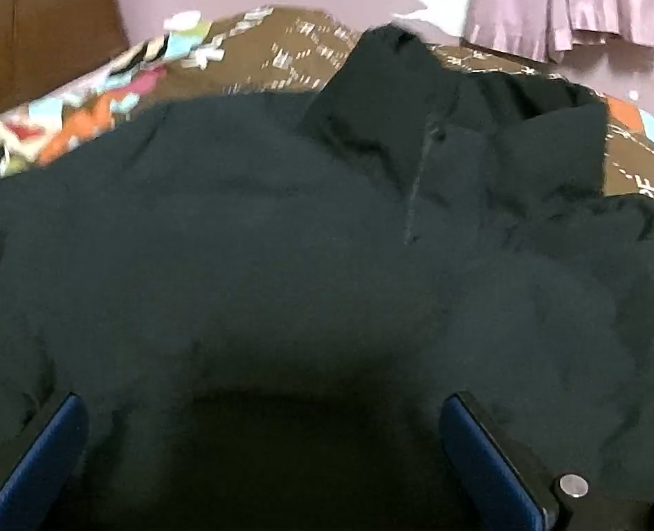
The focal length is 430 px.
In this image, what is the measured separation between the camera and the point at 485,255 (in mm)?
235

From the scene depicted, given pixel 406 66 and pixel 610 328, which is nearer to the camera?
pixel 610 328

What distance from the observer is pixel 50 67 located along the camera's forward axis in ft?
2.566

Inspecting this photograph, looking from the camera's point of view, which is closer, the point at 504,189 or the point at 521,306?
the point at 521,306

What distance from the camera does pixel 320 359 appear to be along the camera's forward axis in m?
0.162

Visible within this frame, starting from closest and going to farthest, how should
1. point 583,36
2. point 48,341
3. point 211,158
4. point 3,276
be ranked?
point 48,341 < point 3,276 < point 211,158 < point 583,36

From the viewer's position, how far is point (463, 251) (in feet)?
0.783

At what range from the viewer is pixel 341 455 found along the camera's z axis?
0.123 meters

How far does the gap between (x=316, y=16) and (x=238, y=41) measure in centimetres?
16.2

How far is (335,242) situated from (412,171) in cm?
9.5

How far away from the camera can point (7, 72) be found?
670mm

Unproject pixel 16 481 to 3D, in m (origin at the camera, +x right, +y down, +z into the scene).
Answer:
(-0.060, 0.043, 0.059)

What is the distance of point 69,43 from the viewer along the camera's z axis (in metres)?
0.822

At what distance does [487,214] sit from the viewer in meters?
0.266

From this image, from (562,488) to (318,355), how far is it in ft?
0.359

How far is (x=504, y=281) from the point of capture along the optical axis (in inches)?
8.21

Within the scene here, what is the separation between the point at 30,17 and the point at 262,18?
22.14 inches

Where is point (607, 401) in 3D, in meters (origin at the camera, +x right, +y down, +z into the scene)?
(0.131, 0.059, 0.156)

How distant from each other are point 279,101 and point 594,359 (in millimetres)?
270

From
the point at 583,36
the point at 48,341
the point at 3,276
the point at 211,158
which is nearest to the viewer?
the point at 48,341

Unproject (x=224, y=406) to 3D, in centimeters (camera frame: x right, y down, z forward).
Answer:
(-3.5, 5.0, 14.0)

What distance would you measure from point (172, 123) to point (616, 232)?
31.9 cm

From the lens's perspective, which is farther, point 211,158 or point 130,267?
point 211,158
